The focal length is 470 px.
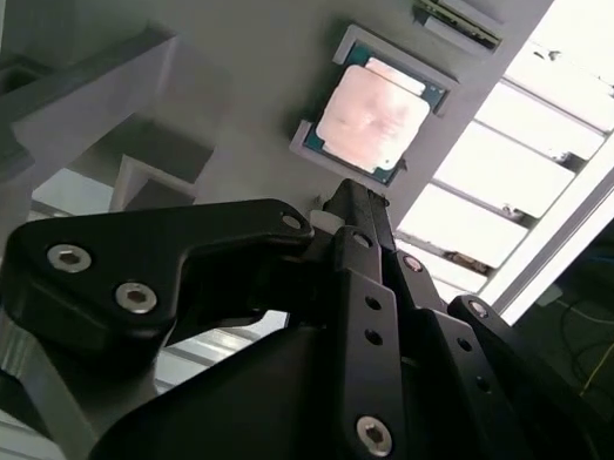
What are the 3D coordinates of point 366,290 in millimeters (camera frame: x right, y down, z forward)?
(12, 13, 96)

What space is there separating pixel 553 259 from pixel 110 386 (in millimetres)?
269

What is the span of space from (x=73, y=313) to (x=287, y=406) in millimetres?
34

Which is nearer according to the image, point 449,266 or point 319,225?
point 319,225

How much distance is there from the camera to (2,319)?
0.243ft

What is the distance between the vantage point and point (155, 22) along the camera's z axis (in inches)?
8.43

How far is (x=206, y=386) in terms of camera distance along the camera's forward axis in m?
0.068

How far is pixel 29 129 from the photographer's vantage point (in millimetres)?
124

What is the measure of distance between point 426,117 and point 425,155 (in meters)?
0.021

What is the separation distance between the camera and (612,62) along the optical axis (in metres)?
0.213

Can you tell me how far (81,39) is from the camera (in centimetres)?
22.1

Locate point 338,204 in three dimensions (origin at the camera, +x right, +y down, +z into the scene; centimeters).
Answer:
(1.1, -0.8, 15.4)

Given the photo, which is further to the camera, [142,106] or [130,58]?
[142,106]

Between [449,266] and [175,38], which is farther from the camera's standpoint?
[449,266]

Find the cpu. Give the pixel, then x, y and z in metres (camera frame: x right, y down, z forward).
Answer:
[373, 123], at (0.031, -0.049, 0.215)

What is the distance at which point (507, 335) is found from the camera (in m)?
0.110

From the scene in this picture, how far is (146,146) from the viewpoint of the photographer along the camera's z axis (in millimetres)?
224

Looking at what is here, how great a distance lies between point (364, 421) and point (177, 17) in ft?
0.669
